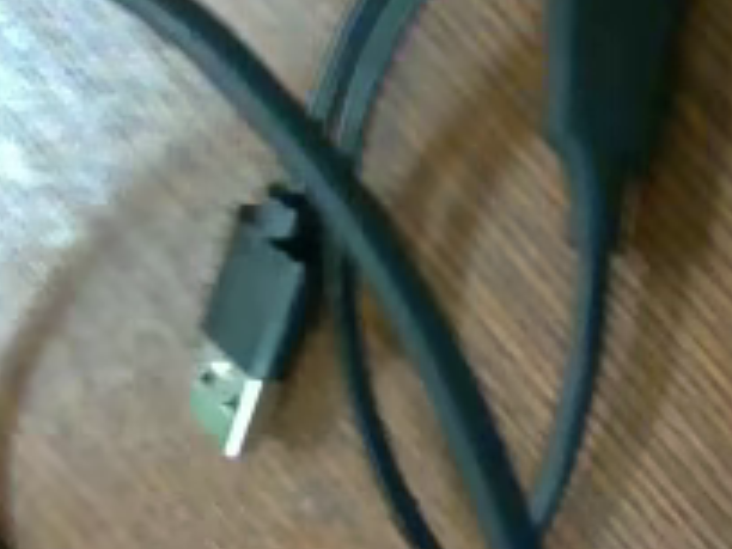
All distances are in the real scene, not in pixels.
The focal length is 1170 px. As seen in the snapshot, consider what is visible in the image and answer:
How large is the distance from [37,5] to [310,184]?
5.3 centimetres

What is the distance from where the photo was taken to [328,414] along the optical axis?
155 mm

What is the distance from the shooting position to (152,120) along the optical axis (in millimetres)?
166

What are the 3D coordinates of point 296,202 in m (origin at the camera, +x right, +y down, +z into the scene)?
(-0.008, -0.008, 0.147)

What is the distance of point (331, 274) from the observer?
0.150 meters

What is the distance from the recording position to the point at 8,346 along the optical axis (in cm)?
17.8

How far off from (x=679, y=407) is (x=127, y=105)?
0.278ft

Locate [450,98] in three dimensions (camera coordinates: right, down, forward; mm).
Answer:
(11, -21, 146)

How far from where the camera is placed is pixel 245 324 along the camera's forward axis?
15.1 centimetres

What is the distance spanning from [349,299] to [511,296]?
21 mm

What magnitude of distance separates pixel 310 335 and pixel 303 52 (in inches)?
1.42

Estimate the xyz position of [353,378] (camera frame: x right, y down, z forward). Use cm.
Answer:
(-0.1, 1.3, 15.0)

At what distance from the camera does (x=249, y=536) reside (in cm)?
16.1

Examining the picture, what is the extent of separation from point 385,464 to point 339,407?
0.011m

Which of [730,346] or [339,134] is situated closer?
[730,346]

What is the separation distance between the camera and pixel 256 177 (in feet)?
0.521

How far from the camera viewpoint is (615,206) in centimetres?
13.2

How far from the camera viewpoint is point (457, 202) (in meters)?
0.146

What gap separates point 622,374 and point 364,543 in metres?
0.042
